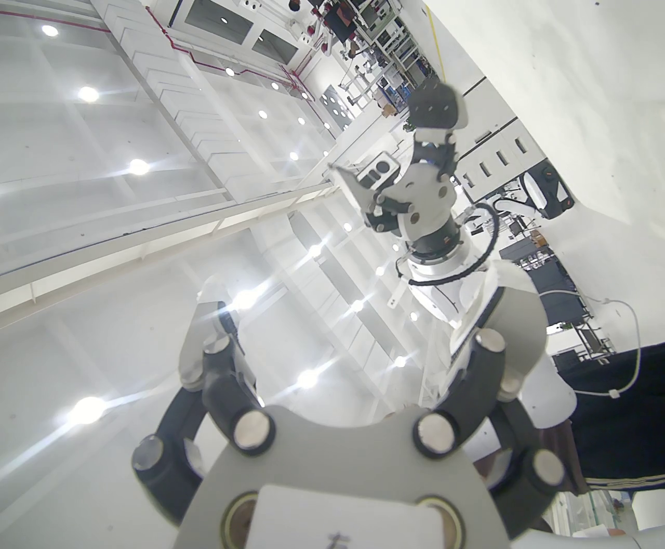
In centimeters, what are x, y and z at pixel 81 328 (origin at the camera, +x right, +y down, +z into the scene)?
(-258.3, 66.0, 228.2)

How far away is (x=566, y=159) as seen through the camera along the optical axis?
1.440ft

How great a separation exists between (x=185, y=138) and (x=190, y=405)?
534.8 cm

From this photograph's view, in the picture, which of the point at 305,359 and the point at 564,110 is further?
the point at 305,359

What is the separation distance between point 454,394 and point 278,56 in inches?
371.36

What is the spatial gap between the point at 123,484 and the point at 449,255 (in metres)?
3.325

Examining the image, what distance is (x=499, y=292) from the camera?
9.8 centimetres

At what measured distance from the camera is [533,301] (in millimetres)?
94

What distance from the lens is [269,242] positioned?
4374 millimetres

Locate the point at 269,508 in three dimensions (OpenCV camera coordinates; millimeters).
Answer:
(-15, 53, 50)

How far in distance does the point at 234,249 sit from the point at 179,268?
94.4cm

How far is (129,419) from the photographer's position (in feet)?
7.283

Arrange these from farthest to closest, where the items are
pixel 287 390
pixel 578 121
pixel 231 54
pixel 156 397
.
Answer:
pixel 231 54 → pixel 287 390 → pixel 156 397 → pixel 578 121

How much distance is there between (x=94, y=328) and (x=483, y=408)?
11.364ft

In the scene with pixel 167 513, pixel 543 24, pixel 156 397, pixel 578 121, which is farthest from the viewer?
pixel 156 397

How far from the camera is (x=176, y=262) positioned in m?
3.197

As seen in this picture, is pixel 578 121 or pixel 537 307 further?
pixel 578 121

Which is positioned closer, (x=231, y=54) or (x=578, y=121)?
(x=578, y=121)

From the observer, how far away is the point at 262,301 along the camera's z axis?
154.33 inches

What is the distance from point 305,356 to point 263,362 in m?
0.754

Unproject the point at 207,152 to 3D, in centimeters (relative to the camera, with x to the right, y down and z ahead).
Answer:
(-228.4, -191.7, 421.2)

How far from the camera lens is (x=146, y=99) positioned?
4.107 m

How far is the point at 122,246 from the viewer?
2355 mm
